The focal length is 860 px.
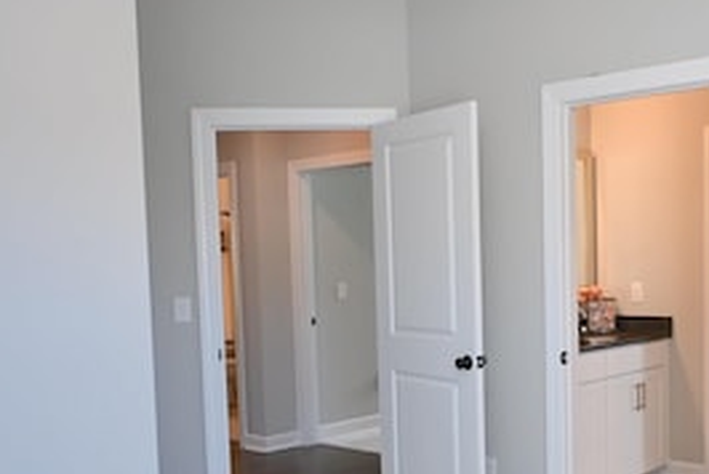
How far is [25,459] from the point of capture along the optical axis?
2694 mm

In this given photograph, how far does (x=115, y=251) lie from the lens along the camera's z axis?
2904mm

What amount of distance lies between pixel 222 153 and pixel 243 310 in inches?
44.7

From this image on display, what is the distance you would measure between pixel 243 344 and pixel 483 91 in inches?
122

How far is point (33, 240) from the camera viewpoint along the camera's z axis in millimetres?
2746

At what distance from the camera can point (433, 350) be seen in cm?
384

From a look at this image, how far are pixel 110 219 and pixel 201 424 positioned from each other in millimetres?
1707

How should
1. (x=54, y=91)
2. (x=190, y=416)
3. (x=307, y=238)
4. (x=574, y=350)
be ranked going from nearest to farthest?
1. (x=54, y=91)
2. (x=574, y=350)
3. (x=190, y=416)
4. (x=307, y=238)

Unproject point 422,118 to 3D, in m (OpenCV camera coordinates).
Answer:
(0.32, -0.52, 3.89)

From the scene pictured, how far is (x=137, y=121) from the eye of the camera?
3001 mm

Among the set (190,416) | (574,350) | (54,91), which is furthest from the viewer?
(190,416)

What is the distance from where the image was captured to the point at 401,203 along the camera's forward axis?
4.03 m

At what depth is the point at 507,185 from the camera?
3829 millimetres

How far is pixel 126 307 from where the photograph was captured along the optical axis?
115 inches

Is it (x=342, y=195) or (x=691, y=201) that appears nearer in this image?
(x=691, y=201)

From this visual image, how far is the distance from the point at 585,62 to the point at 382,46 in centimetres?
117

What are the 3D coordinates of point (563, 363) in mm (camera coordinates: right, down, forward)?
(906, 547, 3591)

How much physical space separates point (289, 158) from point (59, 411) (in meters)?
3.76

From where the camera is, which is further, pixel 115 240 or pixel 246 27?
pixel 246 27

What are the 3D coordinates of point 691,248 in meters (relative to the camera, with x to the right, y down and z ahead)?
(1.96, 0.06, 4.75)

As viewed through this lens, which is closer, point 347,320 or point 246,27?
point 246,27

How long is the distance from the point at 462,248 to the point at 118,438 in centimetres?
156

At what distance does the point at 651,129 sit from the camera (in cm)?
498
